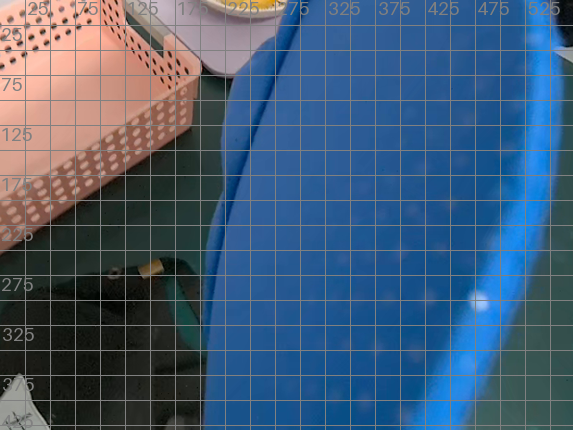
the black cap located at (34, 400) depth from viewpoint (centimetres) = 31.3
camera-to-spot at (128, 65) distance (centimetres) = 54.1
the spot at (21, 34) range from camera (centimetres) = 48.8
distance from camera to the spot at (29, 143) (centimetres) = 47.5
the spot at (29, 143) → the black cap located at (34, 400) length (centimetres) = 26.8
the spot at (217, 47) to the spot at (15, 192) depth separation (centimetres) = 19.5
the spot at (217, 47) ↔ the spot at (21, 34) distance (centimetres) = 22.6
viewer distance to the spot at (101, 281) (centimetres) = 41.5
